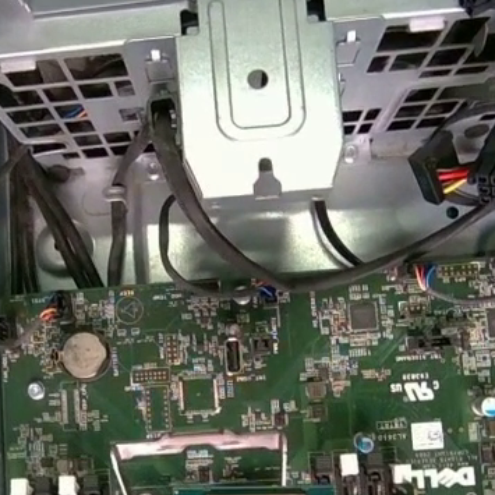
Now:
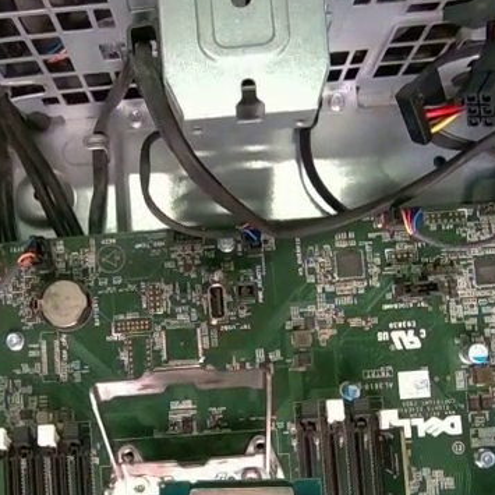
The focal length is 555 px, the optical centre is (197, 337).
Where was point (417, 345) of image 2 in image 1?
[430, 396]
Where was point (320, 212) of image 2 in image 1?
[334, 264]
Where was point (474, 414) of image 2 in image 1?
[487, 466]
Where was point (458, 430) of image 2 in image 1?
[471, 481]
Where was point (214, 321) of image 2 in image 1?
[230, 373]
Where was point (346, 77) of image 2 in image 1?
[359, 131]
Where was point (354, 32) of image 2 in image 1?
[368, 95]
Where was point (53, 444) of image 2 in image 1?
[73, 494]
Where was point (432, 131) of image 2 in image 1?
[445, 192]
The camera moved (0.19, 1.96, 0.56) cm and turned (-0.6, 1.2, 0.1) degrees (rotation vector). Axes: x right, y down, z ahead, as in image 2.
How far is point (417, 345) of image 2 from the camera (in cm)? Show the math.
Match in image 1: (430, 396)
Lens distortion: small
With the camera's turn undone = (430, 396) rotated by (0.6, -1.2, -0.1) degrees = (416, 389)
Disparity in y = 389 - 345 = 44 px
Pixels from centre = 389 - 337 = 52 px
Depth = (focal length * move down - pixels from centre * move ahead) / disparity = (555 * 1.96 - 52 * 0.56) / 44 = (1087.8 - 29.12) / 44 = 1058.68 / 44 = 24.1 cm
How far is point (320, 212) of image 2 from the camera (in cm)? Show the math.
Match in image 1: (334, 264)
Lens distortion: small
With the camera's turn undone = (334, 264) rotated by (0.6, -1.2, -0.1) degrees = (322, 258)
Disparity in y = 258 - 212 = 46 px
Pixels from centre = 258 - 337 = -79 px
Depth = (focal length * move down - pixels from centre * move ahead) / disparity = (555 * 1.96 - (-79) * 0.56) / 46 = (1087.8 - (-44.24)) / 46 = 1132.04 / 46 = 24.6 cm
